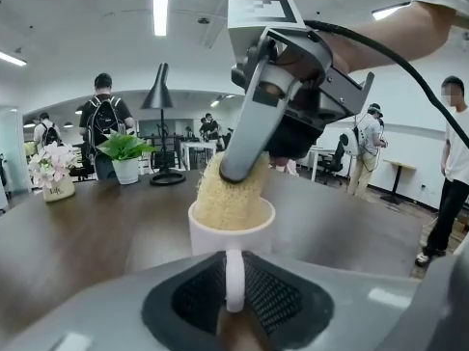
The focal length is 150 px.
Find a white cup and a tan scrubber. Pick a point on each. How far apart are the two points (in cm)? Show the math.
White cup: at (206, 239), depth ≈ 11.1 cm
Tan scrubber: at (224, 206), depth ≈ 12.3 cm
Gap across the image ≈ 2.8 cm
Depth gap = 12.3 − 11.1 = 1.2 cm
Distance = √(gap across the image² + depth gap²) = √(2.8² + 1.2²) = 3.0 cm
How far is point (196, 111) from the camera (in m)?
4.133
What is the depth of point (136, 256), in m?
0.175
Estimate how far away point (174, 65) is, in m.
2.680
